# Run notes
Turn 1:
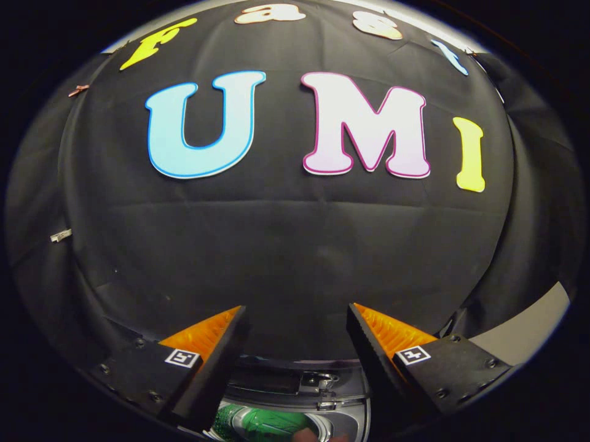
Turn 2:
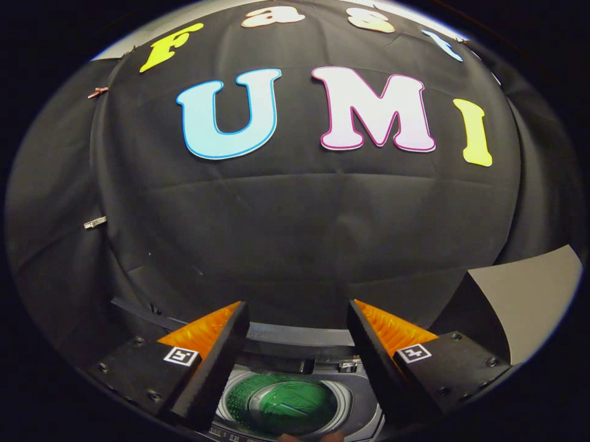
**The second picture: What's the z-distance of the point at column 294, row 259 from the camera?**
23.3 in

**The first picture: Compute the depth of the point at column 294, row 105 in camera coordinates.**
15.2 in

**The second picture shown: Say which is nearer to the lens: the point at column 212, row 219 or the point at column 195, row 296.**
The point at column 212, row 219

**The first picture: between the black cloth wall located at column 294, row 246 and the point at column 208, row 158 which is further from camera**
The black cloth wall located at column 294, row 246

